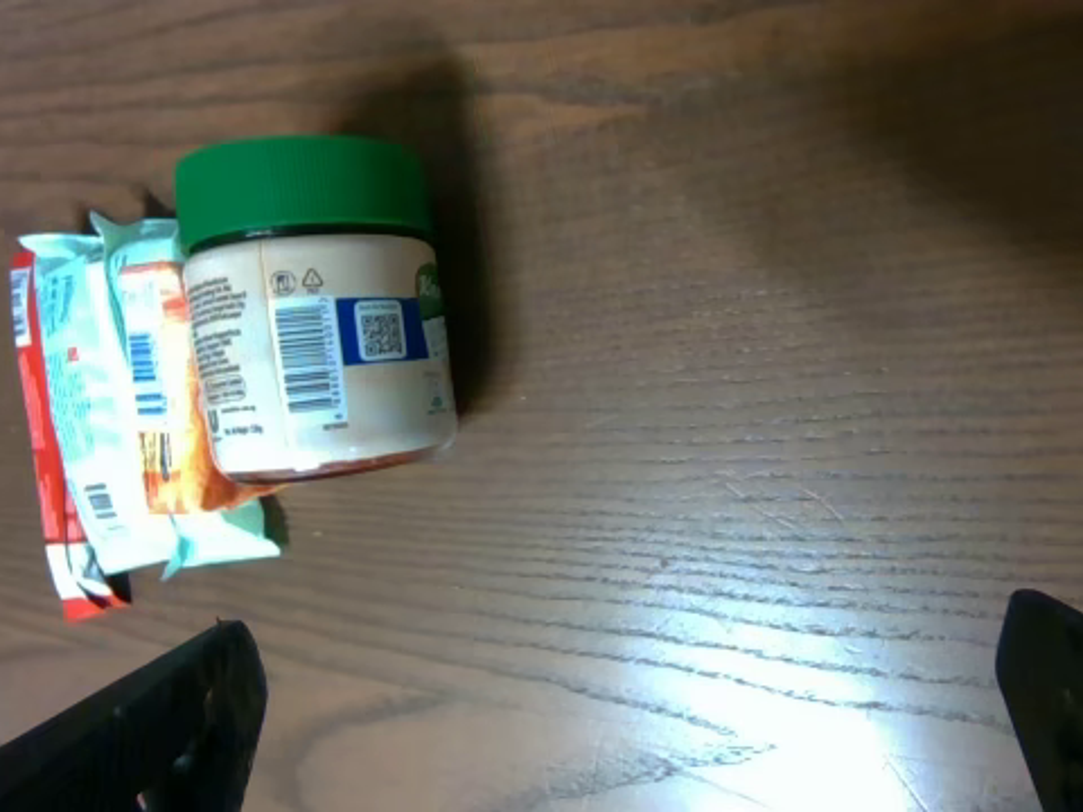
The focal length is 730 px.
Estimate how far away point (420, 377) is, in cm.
19.5
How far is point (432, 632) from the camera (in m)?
0.25
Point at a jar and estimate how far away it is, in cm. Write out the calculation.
Location: (310, 274)
Opposite edges: (289, 138), (340, 472)
Apparent size = √((340 − 289)² + (472 − 138)²) = 338 px
Actual size ≈ 8.4 cm
Distance = focal length × actual size / apparent size = 730 × 8.4 / 338 = 18.1 cm
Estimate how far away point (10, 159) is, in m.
0.30
